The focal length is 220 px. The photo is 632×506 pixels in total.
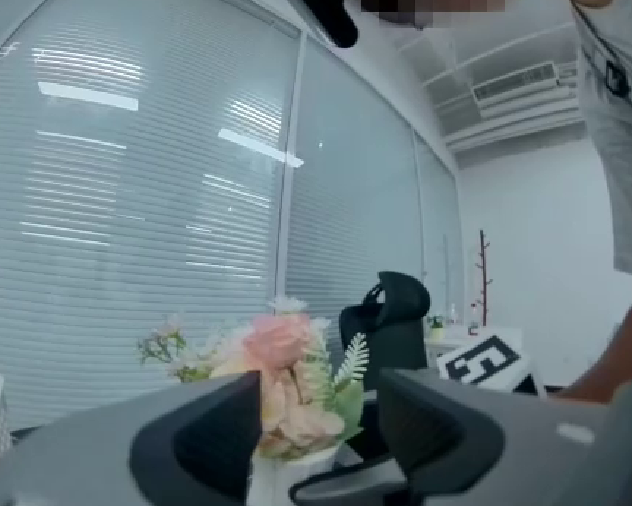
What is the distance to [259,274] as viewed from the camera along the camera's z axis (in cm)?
70.1

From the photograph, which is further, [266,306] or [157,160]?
[266,306]

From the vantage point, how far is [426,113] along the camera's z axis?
2.21 meters

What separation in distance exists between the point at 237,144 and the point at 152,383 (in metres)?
0.79

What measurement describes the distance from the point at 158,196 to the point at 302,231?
497mm

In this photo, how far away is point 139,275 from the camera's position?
1.544 ft

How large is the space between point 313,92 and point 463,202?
2353 millimetres

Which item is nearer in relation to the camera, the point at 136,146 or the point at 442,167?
the point at 136,146

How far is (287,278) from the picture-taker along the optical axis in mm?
765

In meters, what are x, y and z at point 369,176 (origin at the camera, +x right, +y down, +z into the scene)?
(0.298, -0.431, 1.185)

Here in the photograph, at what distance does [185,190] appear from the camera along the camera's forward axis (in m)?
0.57

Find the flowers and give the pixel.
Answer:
(283,363)

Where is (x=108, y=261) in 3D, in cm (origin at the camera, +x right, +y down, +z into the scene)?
(-51.3, 1.3, 42.3)

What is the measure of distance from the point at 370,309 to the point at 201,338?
1.925 feet

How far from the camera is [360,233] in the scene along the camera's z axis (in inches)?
42.16

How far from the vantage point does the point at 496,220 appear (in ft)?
7.05

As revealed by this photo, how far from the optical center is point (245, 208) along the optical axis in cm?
69.4

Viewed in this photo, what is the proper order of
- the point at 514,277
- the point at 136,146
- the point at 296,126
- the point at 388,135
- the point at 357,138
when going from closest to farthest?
the point at 136,146 < the point at 296,126 < the point at 357,138 < the point at 388,135 < the point at 514,277
